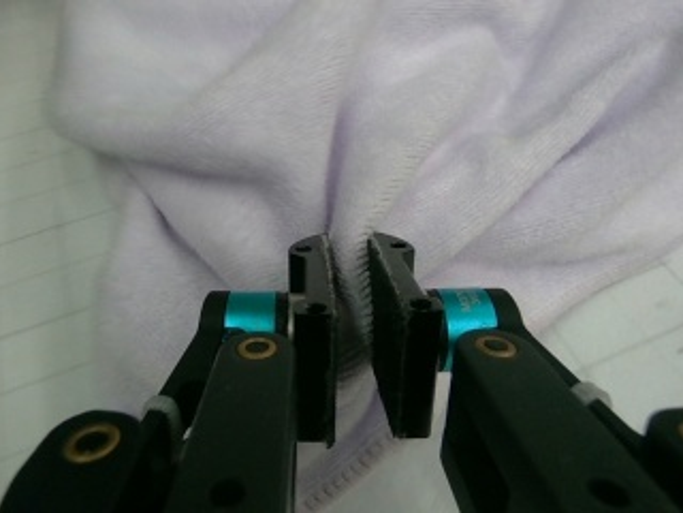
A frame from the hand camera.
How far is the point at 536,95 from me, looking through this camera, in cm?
17.6 cm.

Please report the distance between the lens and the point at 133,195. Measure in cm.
15.9 cm.

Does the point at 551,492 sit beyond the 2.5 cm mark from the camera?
Yes.

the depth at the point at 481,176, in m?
0.149 m.

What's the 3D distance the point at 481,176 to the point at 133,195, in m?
0.118 m.

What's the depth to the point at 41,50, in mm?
222 mm.

